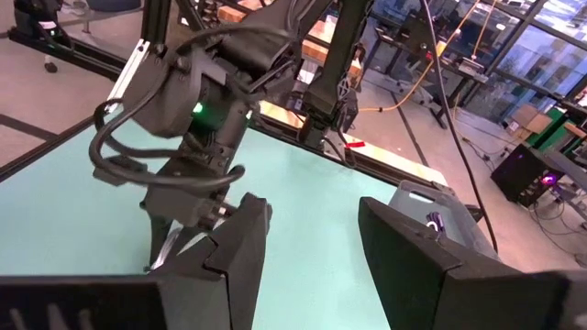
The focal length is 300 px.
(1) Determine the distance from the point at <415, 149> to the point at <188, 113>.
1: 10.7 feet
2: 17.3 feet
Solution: 1
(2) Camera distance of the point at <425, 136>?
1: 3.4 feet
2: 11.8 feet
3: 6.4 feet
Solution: 2
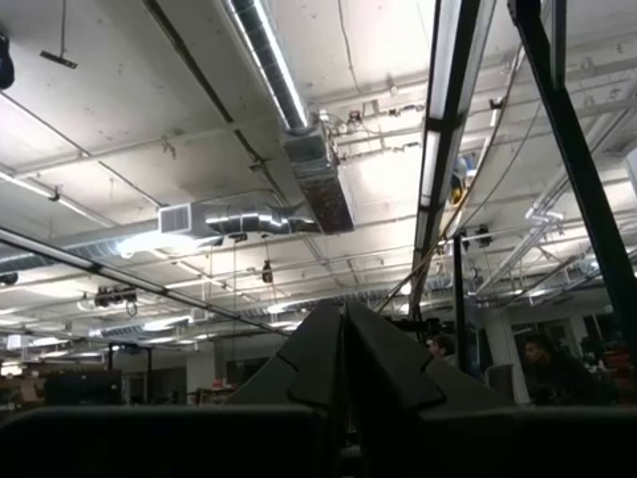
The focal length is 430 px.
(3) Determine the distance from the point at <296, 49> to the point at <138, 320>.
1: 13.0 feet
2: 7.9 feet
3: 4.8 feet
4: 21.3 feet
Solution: 1
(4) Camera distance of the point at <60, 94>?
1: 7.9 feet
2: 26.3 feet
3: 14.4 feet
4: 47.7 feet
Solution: 1
